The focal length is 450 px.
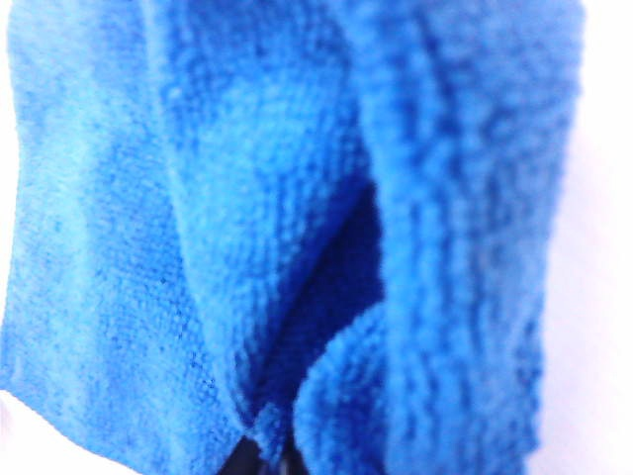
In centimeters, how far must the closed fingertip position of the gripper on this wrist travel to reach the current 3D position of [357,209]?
4.6

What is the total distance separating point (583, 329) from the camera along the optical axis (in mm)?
80

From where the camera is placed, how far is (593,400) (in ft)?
0.264

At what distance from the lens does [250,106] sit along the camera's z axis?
0.082 metres

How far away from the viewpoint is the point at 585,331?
0.080 m

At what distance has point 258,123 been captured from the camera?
8.1 cm

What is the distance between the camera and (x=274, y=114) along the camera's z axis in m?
0.081

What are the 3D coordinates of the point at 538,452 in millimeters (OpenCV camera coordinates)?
(41, 41, 86)

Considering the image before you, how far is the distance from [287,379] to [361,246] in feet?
0.095

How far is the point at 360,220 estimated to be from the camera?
0.281 ft

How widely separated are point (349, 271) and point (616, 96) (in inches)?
2.13

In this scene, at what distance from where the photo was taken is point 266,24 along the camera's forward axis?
8.0 centimetres

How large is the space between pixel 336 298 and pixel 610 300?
0.048 meters

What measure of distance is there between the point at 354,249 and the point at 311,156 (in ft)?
0.064

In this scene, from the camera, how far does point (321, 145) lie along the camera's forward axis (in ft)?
0.261

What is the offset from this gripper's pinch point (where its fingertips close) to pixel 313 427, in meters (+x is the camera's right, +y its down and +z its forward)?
(0.007, -0.005, -0.020)

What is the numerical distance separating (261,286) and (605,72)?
0.226 feet

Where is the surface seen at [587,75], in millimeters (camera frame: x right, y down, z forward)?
(45, -27, 77)

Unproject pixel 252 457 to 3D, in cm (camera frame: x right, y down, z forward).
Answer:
(-1.2, 3.8, 7.8)

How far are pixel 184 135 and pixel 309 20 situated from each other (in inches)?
1.21
